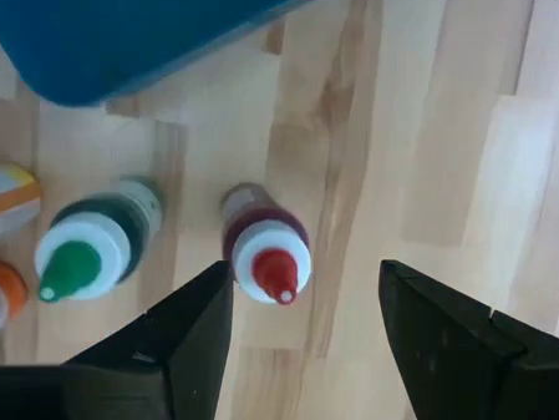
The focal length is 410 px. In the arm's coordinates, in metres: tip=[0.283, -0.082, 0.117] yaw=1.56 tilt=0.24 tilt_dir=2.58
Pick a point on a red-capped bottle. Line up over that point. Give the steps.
Red-capped bottle: pixel (267, 238)
Spot straight below the gripper: (297, 256)
Offset right in the picture ~ -0.010 m
Offset up in the picture ~ 0.005 m
Picture right, in the arm's axes = (cos(yaw), sin(yaw)) = (cos(1.56), sin(1.56)) = (0.011, 1.000)
Picture up, in the arm's axes = (-sin(yaw), cos(yaw)) = (-1.000, 0.011)
Move = offset right * picture right + offset up * picture up = -0.010 * (0.011, 1.000) + 0.005 * (-1.000, 0.011) = (-0.005, -0.010) m
Goal = tip + move = (0.283, -0.082) + (-0.005, -0.010) = (0.278, -0.092) m
Distance to move = sqrt((-0.005)**2 + (-0.010)**2) = 0.011 m
Lined up before the move (within 0.02 m)? 0.011 < 0.02, so yes
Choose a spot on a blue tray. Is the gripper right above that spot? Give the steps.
Blue tray: pixel (92, 42)
Spot straight below the gripper: (297, 256)
Offset right in the picture ~ -0.089 m
Offset up in the picture ~ 0.088 m
Picture right, in the arm's axes = (cos(yaw), sin(yaw)) = (cos(1.56), sin(1.56)) = (0.011, 1.000)
Picture up, in the arm's axes = (-sin(yaw), cos(yaw)) = (-1.000, 0.011)
Move = offset right * picture right + offset up * picture up = -0.089 * (0.011, 1.000) + 0.088 * (-1.000, 0.011) = (-0.089, -0.088) m
Goal = tip + move = (0.283, -0.082) + (-0.089, -0.088) = (0.194, -0.170) m
Distance to move = sqrt((-0.089)**2 + (-0.088)**2) = 0.125 m
Lined up (within 0.02 m)? 0.125 >= 0.02, so no
